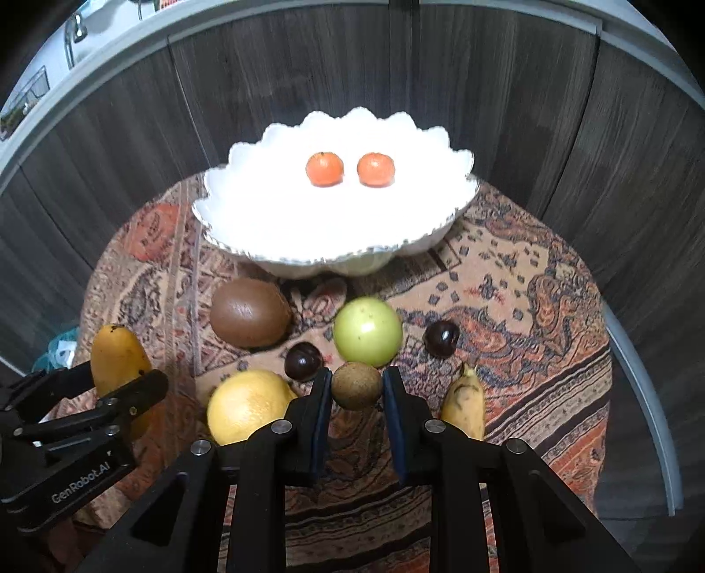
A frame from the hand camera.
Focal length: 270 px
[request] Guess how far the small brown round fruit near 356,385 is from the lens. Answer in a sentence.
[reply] The small brown round fruit near 356,385 is at a depth of 0.110m.
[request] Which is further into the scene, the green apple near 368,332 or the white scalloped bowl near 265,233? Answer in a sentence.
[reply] Out of the green apple near 368,332 and the white scalloped bowl near 265,233, the one further from the camera is the white scalloped bowl.
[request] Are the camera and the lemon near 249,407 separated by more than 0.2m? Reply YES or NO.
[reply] NO
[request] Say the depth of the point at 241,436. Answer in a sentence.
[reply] In this image, the depth of the point at 241,436 is roughly 0.130m.
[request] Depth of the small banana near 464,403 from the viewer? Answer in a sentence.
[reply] The range from the camera to the small banana near 464,403 is 0.156m.
